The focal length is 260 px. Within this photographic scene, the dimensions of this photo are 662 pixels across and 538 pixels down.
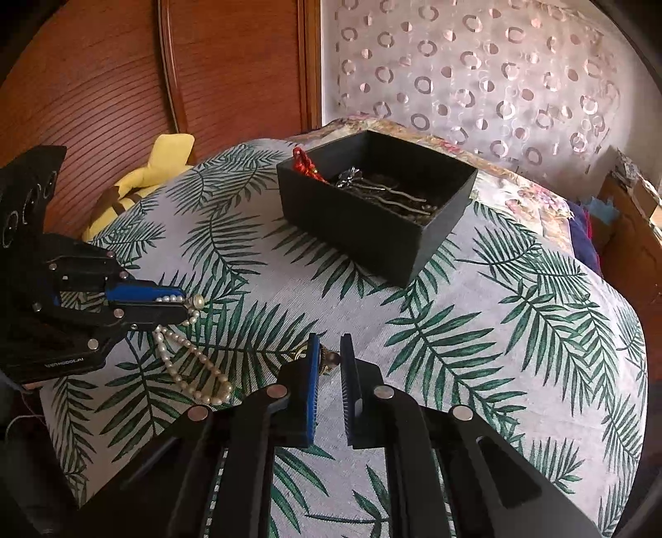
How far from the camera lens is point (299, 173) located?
171mm

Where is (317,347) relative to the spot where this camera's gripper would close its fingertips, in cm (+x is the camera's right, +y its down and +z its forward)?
(-0.6, -0.6, -1.9)

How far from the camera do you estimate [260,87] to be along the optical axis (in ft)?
2.773

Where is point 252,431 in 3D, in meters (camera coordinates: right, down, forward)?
(-0.022, 0.043, 0.061)

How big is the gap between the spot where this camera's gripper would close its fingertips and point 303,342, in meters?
0.028

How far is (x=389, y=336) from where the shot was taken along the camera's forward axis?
0.151m

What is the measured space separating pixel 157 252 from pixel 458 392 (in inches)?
10.77

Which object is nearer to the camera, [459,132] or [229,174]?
[229,174]

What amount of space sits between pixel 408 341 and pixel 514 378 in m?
0.080

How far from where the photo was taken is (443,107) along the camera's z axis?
1.456m

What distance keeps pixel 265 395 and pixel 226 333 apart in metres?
0.091

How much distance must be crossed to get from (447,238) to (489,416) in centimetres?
15.3

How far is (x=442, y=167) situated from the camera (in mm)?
208

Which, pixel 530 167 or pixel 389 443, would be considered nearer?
pixel 389 443

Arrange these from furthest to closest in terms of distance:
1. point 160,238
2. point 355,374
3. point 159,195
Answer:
point 159,195, point 160,238, point 355,374

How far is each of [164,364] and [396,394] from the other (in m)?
0.147

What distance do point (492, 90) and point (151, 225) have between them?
2046 mm

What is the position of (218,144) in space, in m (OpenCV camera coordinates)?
(-0.440, -0.532, 0.839)

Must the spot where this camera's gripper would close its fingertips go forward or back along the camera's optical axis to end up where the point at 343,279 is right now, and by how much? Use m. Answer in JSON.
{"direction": "forward", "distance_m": 0.052}

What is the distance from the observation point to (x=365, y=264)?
0.184 m

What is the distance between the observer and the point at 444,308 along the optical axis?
163 millimetres

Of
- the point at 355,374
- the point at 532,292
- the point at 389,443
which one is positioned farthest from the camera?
the point at 532,292

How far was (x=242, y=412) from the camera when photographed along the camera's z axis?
68mm

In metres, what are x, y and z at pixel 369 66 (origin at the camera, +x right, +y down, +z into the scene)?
(0.312, -1.690, 1.490)

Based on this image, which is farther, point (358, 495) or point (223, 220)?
point (223, 220)

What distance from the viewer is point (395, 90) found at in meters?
1.545

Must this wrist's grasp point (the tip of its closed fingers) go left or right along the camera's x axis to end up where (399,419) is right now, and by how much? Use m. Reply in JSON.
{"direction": "right", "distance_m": 0.020}
